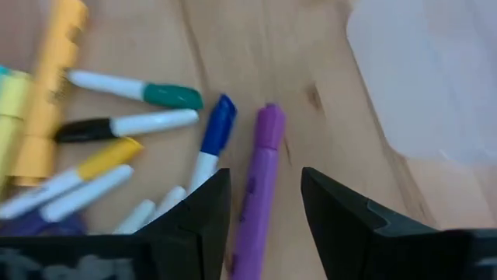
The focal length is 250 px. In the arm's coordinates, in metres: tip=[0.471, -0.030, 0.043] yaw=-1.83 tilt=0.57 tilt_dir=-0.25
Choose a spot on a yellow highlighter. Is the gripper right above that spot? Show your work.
Yellow highlighter: at (35, 162)
Spot straight below the gripper: (264, 183)
Offset right in the image ≈ -0.132 m
Offset up in the image ≈ 0.011 m
Image right, in the arm's axes = (cos(yaw), sin(yaw)) = (cos(-1.83), sin(-1.83)) = (-0.256, -0.967)
Image up, in the arm's axes = (-sin(yaw), cos(yaw)) = (0.967, -0.256)
Move = offset right × image right + offset up × image up = -0.132 × (-0.256, -0.967) + 0.011 × (0.967, -0.256) = (0.044, 0.125) m
Goal = tip + move = (0.471, -0.030) + (0.044, 0.125) = (0.515, 0.095) m
Length of the move = √(0.044² + 0.125²) = 0.133 m
Lined up (within 0.02 m)? 0.133 ≥ 0.02, so no
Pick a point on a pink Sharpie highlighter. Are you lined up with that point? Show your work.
Pink Sharpie highlighter: at (269, 125)
Spot straight below the gripper: (264, 183)
Offset right in the image ≈ 0.003 m
Offset up in the image ≈ 0.035 m
Image right, in the arm's axes = (cos(yaw), sin(yaw)) = (cos(-1.83), sin(-1.83)) = (-0.256, -0.967)
Image up, in the arm's axes = (-sin(yaw), cos(yaw)) = (0.967, -0.256)
Move = offset right × image right + offset up × image up = 0.003 × (-0.256, -0.967) + 0.035 × (0.967, -0.256) = (0.033, -0.012) m
Goal = tip + move = (0.471, -0.030) + (0.033, -0.012) = (0.504, -0.042) m
Length of the move = √(0.033² + (-0.012)²) = 0.035 m
Lined up (within 0.02 m)? 0.035 ≥ 0.02, so no
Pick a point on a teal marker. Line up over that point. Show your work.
Teal marker: at (169, 96)
Spot straight below the gripper: (264, 183)
Offset right in the image ≈ -0.059 m
Offset up in the image ≈ 0.054 m
Image right, in the arm's axes = (cos(yaw), sin(yaw)) = (cos(-1.83), sin(-1.83)) = (-0.256, -0.967)
Image up, in the arm's axes = (-sin(yaw), cos(yaw)) = (0.967, -0.256)
Move = offset right × image right + offset up × image up = -0.059 × (-0.256, -0.967) + 0.054 × (0.967, -0.256) = (0.067, 0.043) m
Goal = tip + move = (0.471, -0.030) + (0.067, 0.043) = (0.538, 0.013) m
Length of the move = √(0.067² + 0.043²) = 0.080 m
Lined up before the move (within 0.02 m)? 0.080 ≥ 0.02, so no
